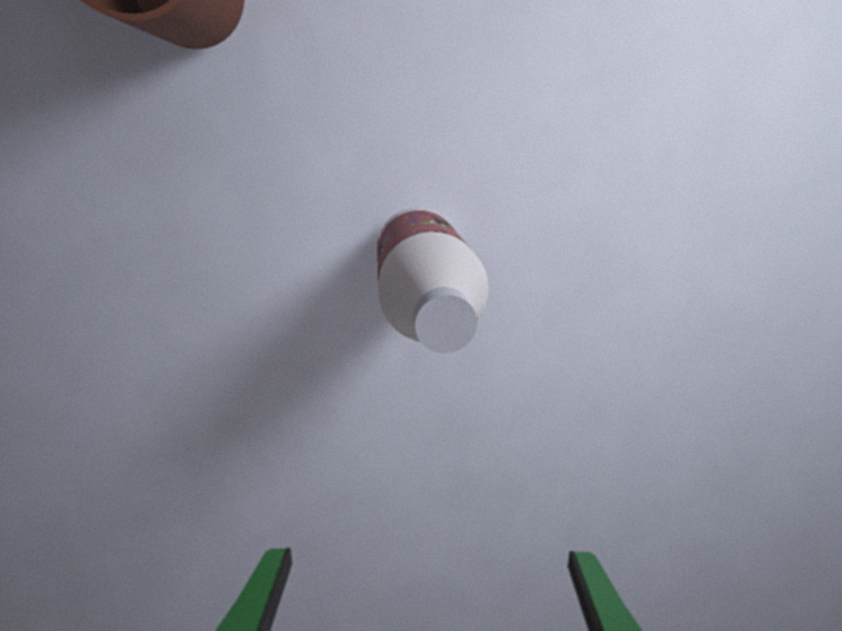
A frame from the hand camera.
What is the projected distance from the fingertips to the bottle along the approach direction? 15.5cm.
Which way is the spot at pixel (732, 205) from the gripper, left or right? Right.
If we only count the gripper's forward direction, how far is the spot at pixel (732, 205) from the fingertips? 32.2cm.
State the lateral offset of the spot at pixel (458, 209) with respect to the gripper tips. Right by 2.2cm.
